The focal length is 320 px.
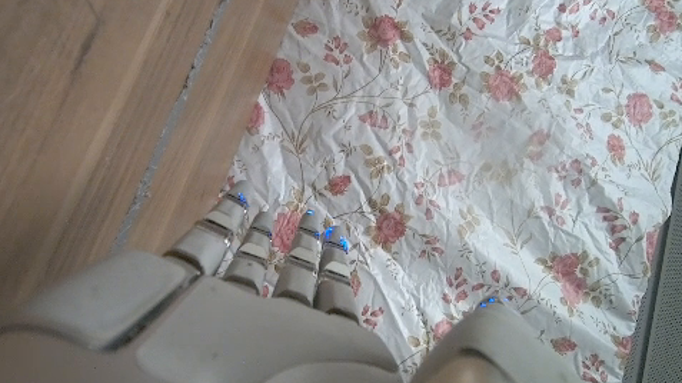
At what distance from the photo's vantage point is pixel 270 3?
46.0cm

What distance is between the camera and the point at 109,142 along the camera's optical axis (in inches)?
8.16

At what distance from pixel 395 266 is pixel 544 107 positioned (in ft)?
1.294

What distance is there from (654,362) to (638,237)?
0.701 metres

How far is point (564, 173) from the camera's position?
2.102ft

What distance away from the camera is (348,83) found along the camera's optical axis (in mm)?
599

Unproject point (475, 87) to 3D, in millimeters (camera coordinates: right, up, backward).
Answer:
(246, 174, -632)

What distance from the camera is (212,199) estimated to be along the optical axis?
1.632 ft

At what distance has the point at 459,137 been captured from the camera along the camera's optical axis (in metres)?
0.627

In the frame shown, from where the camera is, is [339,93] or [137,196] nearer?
[137,196]

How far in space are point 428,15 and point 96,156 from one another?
0.612 metres

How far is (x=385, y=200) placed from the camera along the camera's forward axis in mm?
584

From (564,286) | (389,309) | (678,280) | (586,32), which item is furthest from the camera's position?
(678,280)

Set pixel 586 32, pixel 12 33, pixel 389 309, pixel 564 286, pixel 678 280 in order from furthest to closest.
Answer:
pixel 678 280
pixel 586 32
pixel 564 286
pixel 389 309
pixel 12 33

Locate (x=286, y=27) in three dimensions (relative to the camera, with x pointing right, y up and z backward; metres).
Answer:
(-0.101, 0.271, -0.604)

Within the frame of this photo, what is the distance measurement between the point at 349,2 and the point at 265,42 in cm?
21.8

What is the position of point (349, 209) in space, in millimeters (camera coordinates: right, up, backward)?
(14, -32, -578)

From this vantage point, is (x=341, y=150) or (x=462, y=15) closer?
(x=341, y=150)

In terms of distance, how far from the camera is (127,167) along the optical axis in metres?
0.236

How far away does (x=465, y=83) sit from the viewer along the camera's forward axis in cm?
63.1

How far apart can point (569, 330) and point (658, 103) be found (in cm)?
46.3

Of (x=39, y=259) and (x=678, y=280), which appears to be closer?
(x=39, y=259)

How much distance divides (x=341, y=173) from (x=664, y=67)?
703 millimetres
